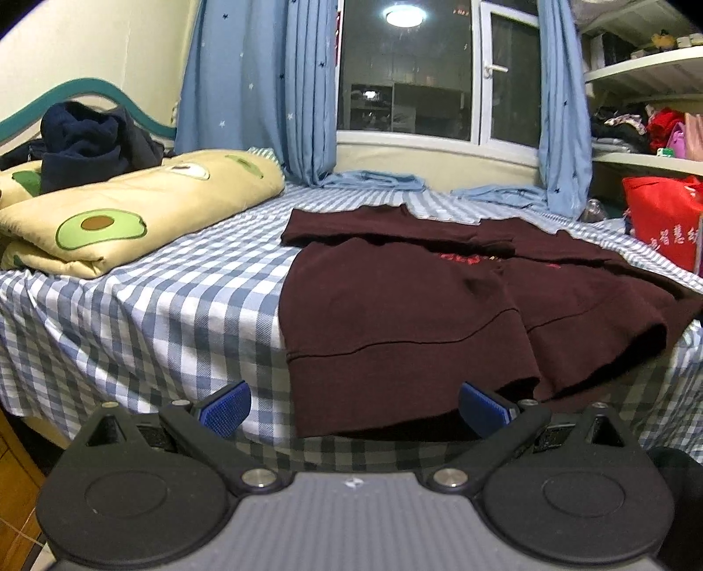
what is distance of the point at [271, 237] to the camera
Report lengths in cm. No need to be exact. Its depth is about 51 cm.
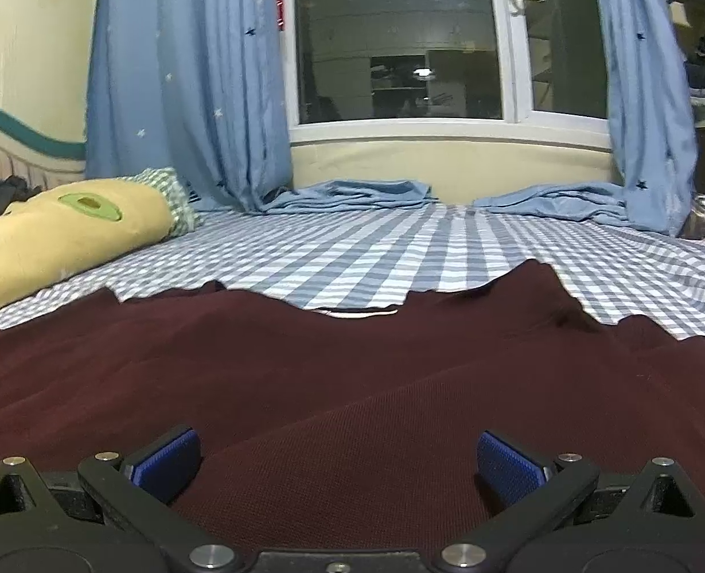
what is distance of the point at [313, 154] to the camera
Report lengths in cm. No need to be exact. Its depth is about 147 cm.
